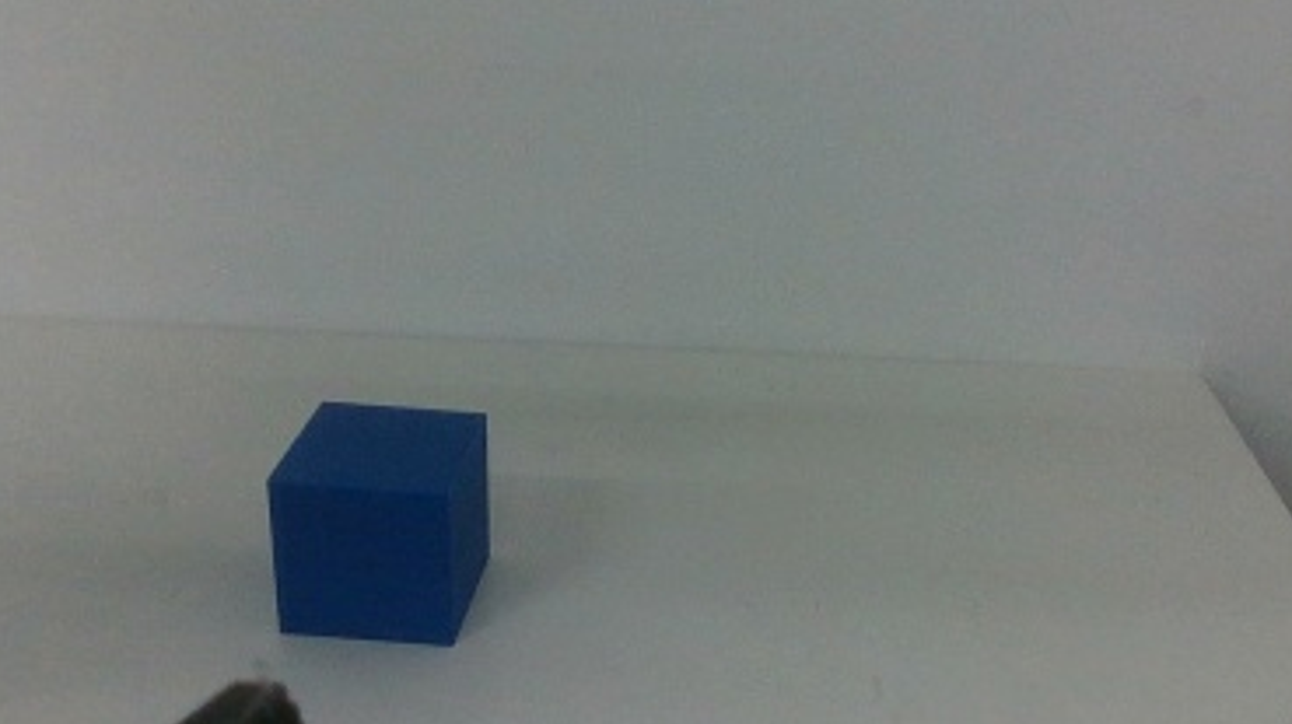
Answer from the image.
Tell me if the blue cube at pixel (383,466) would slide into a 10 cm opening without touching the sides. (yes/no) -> Yes.
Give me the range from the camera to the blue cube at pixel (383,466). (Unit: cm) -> 44.2 cm.
